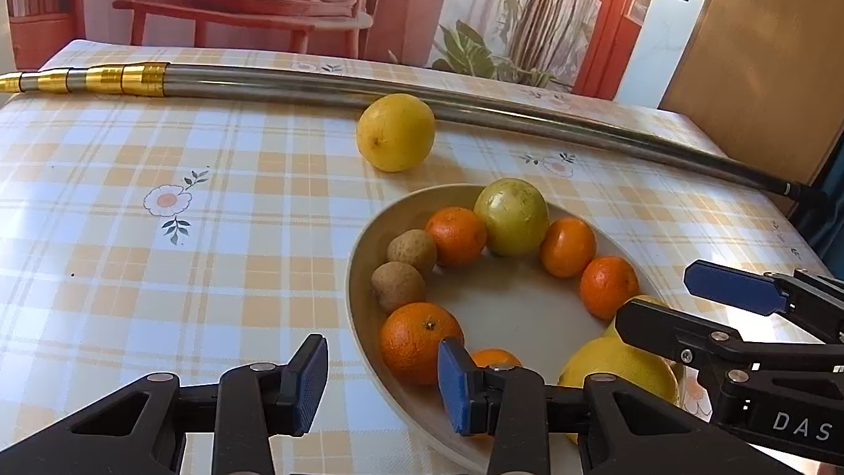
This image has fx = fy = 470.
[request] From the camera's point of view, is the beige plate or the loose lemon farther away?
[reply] loose lemon
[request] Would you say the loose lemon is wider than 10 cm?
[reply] No
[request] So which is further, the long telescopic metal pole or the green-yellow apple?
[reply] long telescopic metal pole
